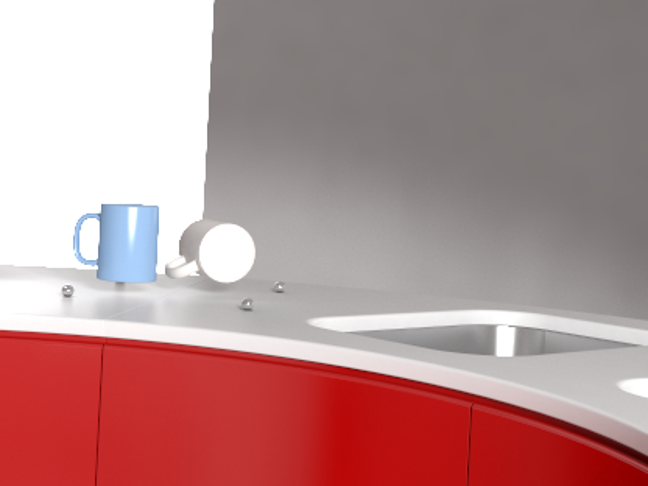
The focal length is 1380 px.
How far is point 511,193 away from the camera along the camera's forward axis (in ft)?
16.9

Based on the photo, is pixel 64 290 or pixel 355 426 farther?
pixel 64 290

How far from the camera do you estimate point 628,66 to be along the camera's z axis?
5080 millimetres

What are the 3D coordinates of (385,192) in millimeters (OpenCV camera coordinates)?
(229, -192, 5221)

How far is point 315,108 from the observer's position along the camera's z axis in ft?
17.2

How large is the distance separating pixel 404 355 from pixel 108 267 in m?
0.53

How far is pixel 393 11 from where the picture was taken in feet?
17.0

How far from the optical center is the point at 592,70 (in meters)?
5.10

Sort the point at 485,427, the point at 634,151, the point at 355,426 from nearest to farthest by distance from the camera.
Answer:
the point at 485,427
the point at 355,426
the point at 634,151

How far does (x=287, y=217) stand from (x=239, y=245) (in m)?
3.42

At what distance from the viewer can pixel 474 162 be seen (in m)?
5.17

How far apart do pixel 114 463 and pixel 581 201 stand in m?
3.77

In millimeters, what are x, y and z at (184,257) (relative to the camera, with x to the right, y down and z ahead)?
(-193, 20, 1905)

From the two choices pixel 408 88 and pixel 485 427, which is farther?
pixel 408 88

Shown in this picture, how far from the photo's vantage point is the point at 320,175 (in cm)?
525

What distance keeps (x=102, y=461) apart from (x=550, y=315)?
0.66 metres

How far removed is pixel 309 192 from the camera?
5.26 metres

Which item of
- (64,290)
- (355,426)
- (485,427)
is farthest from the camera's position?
(64,290)

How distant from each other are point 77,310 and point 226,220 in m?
3.68

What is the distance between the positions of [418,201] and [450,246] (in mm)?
206

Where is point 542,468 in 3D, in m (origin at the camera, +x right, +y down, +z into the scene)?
(0.19, 0.20, 1.25)

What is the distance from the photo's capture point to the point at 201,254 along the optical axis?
1.84 m

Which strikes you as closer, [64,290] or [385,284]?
[64,290]
